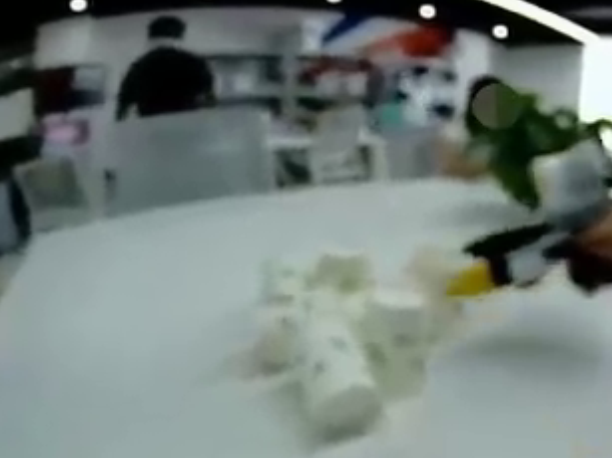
Of the spot at pixel (335, 301) and the spot at pixel (307, 62), the one farther from the camera is the spot at pixel (307, 62).
Looking at the spot at pixel (425, 76) and the spot at pixel (244, 178), the camera sits closer to the spot at pixel (244, 178).
The z-distance from the camera to the spot at pixel (579, 259) is 1.1 feet.
